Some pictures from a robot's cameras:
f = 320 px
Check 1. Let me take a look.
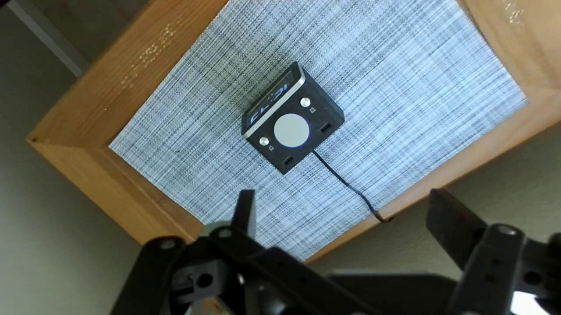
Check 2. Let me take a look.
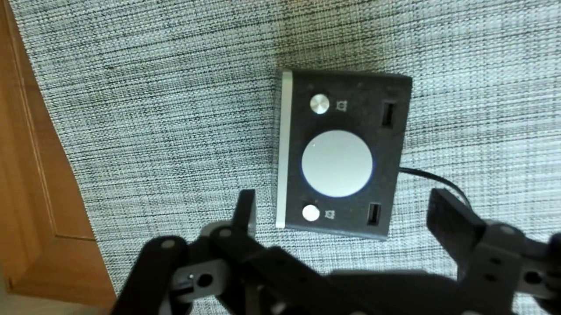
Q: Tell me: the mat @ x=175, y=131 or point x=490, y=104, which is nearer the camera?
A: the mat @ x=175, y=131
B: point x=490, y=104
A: B
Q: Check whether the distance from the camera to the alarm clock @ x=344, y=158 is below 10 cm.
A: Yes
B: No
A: B
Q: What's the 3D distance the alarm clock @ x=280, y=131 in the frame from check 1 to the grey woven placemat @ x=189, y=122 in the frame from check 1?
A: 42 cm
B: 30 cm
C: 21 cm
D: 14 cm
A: D
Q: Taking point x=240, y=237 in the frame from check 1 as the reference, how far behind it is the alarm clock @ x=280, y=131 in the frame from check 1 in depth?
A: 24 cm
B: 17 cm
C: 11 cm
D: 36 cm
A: A
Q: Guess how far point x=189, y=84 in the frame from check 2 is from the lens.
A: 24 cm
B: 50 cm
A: A
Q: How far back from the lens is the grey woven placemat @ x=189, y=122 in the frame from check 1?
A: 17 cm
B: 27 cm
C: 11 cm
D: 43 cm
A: D
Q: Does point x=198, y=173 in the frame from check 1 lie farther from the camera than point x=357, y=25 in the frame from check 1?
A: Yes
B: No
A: A
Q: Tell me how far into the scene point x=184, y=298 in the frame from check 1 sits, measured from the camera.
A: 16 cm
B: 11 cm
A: B
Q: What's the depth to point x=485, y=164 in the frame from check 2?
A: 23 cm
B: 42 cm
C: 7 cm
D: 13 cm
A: A
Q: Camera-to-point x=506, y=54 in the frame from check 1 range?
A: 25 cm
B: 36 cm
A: B
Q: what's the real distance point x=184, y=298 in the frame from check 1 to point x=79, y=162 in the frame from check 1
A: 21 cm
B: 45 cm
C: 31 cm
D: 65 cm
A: B
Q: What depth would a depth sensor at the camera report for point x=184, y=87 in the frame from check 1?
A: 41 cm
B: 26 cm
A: A
